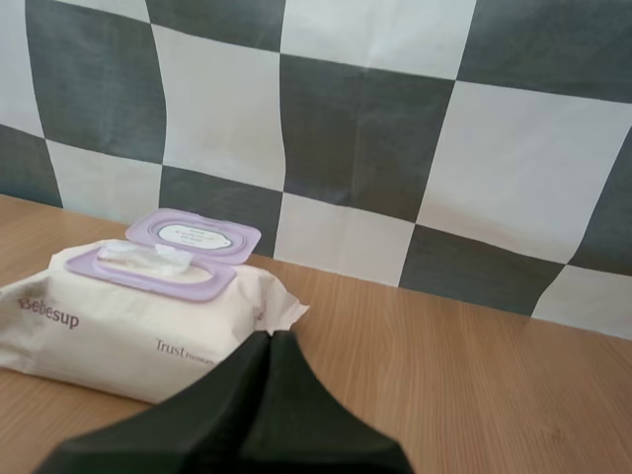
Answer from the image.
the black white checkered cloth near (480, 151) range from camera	0.357 m
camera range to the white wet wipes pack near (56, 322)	0.247 m
